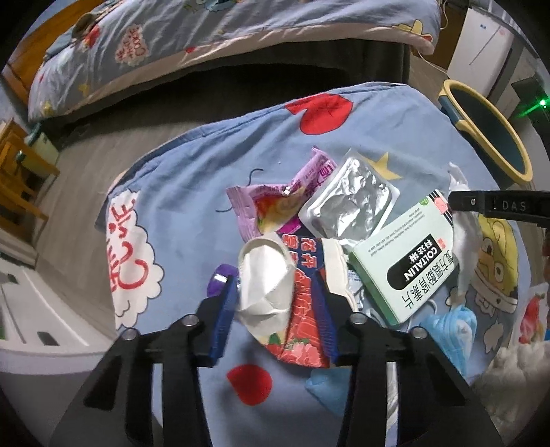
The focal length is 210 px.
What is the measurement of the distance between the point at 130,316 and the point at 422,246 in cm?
27.1

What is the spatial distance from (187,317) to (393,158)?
23.7 centimetres

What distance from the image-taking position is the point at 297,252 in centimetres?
14.6

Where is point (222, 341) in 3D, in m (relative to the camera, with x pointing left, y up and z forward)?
(0.022, -0.048, 0.077)

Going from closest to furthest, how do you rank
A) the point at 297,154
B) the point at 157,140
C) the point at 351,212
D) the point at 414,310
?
the point at 414,310, the point at 351,212, the point at 297,154, the point at 157,140

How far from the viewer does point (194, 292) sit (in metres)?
0.163

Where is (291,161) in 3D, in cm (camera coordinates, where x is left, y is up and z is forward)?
(-1.6, 6.7, 20.7)

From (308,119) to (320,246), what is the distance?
0.500ft

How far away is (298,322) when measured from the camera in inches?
4.06

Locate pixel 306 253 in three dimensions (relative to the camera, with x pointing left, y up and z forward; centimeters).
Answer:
(-2.2, -1.8, 14.7)

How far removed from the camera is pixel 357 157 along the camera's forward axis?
0.196 m

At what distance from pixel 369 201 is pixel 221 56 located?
50.3 cm

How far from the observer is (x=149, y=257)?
0.175 metres

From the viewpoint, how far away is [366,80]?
0.398 m

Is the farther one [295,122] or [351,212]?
[295,122]

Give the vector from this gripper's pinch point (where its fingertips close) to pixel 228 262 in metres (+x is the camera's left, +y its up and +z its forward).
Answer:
(0.039, 0.005, 0.043)

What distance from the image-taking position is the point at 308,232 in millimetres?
172

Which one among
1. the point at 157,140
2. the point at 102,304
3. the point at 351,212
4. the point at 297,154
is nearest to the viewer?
the point at 351,212

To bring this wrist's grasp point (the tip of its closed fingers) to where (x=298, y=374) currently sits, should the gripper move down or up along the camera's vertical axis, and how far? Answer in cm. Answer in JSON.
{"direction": "down", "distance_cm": 8.1}

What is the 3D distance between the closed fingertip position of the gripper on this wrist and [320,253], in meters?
0.042

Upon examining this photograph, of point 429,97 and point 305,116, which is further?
point 429,97

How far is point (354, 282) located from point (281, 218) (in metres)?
0.077

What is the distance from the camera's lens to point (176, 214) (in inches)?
7.53

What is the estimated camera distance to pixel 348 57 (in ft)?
1.210

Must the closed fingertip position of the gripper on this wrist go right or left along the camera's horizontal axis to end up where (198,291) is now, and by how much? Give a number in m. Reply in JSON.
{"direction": "left", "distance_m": 0.064}

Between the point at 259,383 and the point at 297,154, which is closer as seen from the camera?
the point at 259,383

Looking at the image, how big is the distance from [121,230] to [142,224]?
0.036 meters
